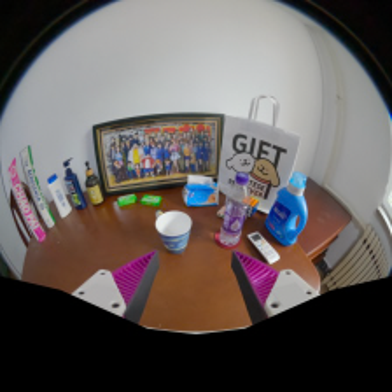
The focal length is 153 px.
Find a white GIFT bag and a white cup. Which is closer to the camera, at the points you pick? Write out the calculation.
White GIFT bag: pixel (256, 155), depth ≈ 51.8 cm
White cup: pixel (174, 229), depth ≈ 43.3 cm
Comparison: 43.3 < 51.8
Answer: white cup
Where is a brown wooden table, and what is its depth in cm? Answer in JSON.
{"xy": [192, 289], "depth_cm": 34.1}
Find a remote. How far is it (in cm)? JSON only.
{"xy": [263, 248], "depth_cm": 43.5}
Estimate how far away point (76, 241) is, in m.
0.411
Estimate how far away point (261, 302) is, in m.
0.065
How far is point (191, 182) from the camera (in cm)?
58.2
